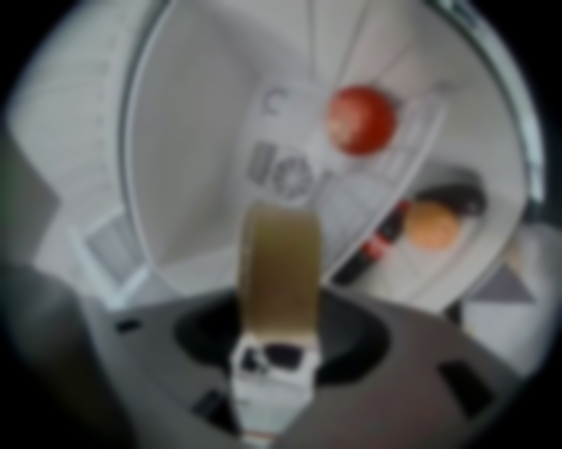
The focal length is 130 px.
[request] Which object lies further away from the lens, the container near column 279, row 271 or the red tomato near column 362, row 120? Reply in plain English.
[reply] The red tomato is the more distant one.
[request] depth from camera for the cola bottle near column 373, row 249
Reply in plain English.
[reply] About 0.231 meters.
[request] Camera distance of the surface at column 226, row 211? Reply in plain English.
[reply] 0.322 meters, roughly.
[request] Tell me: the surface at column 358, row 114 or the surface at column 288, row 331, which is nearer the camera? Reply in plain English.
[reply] That would be the surface at column 288, row 331.
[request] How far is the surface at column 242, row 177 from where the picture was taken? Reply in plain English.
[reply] The surface at column 242, row 177 sits about 0.279 meters away.
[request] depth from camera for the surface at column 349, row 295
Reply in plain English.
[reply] I'd estimate 0.067 meters.
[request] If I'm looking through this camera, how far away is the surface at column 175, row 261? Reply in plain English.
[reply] It's 0.199 meters away.
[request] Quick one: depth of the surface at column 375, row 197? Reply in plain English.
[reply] 0.111 meters, roughly.
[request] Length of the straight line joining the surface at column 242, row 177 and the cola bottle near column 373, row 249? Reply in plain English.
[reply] That's roughly 0.317 meters.
